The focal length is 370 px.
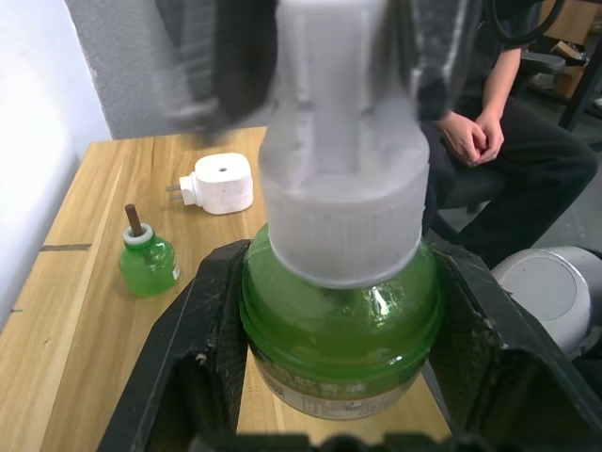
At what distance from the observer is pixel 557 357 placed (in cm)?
5.8

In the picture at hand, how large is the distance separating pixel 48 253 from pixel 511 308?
38.5 centimetres

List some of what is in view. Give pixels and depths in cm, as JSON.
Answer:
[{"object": "heater", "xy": [219, 184], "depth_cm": 36.3}, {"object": "table", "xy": [86, 291], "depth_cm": 30.3}]

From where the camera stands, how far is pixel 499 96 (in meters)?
0.858

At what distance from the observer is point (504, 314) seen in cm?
6.3

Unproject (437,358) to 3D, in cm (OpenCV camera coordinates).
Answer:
(2.8, 2.8, 7.6)

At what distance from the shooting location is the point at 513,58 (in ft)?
2.833

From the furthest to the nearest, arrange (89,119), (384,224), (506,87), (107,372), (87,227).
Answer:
(506,87) → (89,119) → (87,227) → (107,372) → (384,224)

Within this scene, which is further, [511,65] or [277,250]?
[511,65]

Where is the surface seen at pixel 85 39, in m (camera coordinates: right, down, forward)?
(-0.330, -0.281, 0.562)

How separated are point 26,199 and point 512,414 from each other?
1.337 ft

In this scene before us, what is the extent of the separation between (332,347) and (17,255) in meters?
0.347

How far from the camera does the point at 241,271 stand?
0.076 metres

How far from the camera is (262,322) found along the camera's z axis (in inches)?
2.68

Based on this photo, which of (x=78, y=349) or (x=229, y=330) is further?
(x=78, y=349)

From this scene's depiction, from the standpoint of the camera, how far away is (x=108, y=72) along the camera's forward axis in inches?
23.63

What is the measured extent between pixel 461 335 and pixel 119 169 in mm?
486

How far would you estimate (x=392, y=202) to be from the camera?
61 millimetres
